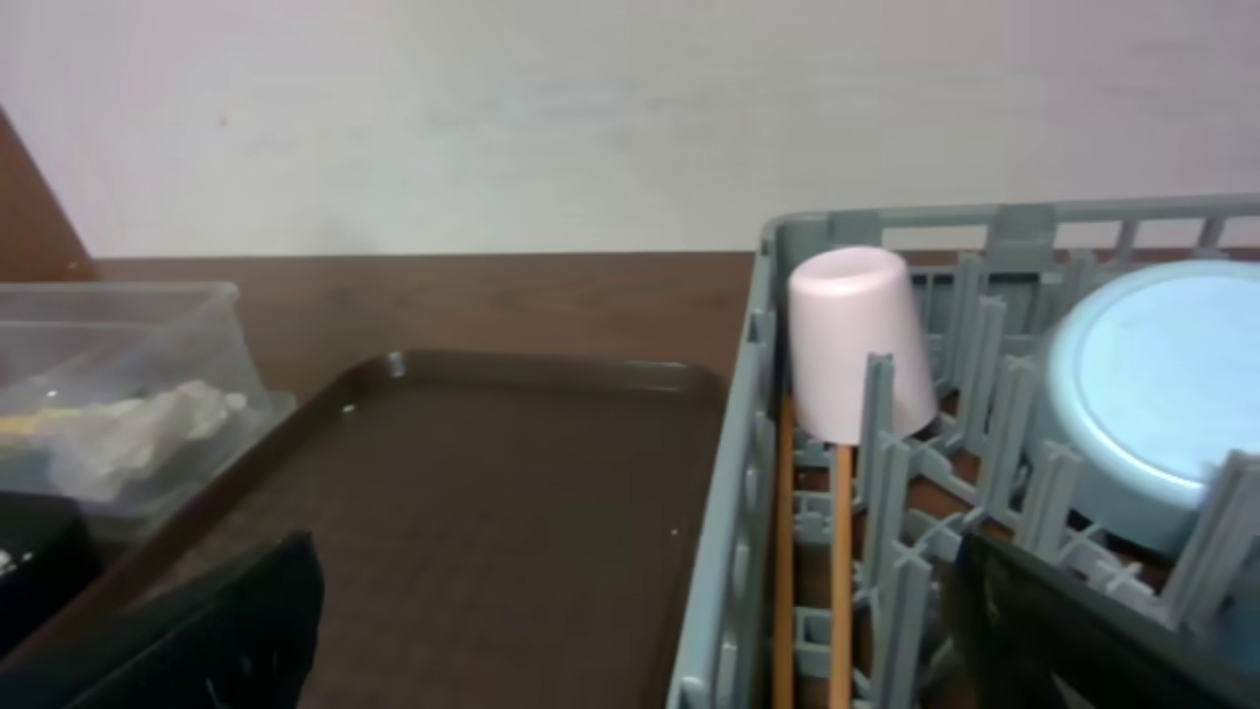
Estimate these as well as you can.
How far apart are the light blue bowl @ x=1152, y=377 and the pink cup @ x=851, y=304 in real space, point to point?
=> 117 mm
